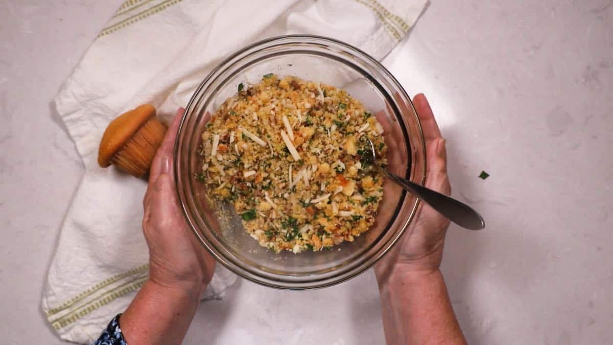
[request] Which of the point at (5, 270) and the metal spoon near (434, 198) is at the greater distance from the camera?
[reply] The point at (5, 270)
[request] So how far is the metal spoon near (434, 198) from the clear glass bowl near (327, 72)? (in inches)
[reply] 8.1 in
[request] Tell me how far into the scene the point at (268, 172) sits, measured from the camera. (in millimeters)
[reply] 602 mm
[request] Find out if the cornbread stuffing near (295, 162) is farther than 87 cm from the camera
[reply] No
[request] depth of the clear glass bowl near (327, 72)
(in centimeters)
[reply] 66.9 cm
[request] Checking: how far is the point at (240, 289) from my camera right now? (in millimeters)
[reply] 739 mm
